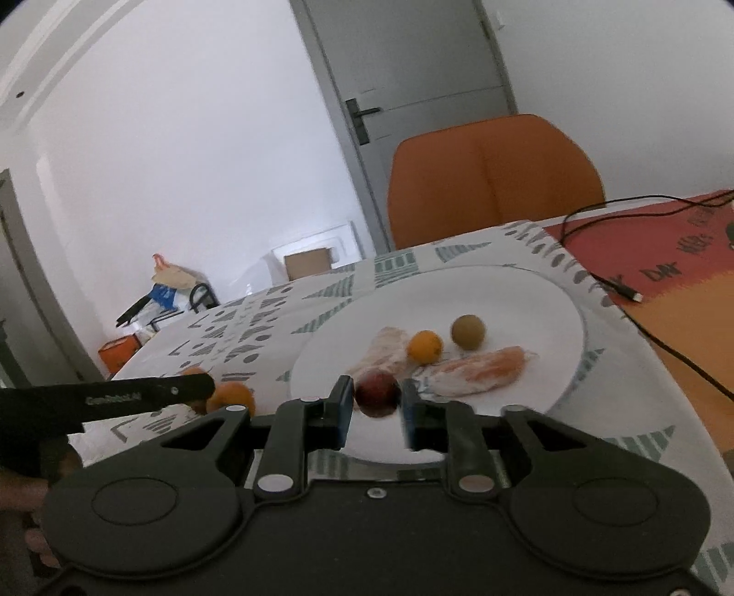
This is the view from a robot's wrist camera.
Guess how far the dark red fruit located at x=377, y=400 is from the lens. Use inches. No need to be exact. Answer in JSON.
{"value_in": 5}
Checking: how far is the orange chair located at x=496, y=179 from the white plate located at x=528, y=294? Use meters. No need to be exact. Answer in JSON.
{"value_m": 0.52}
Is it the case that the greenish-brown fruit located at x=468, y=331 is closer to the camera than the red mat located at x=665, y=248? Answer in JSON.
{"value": true}
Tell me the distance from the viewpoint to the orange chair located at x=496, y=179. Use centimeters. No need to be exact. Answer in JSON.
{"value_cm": 67}
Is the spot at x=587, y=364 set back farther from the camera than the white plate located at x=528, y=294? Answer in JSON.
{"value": false}
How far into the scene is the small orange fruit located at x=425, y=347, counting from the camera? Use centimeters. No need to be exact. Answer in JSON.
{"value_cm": 24}
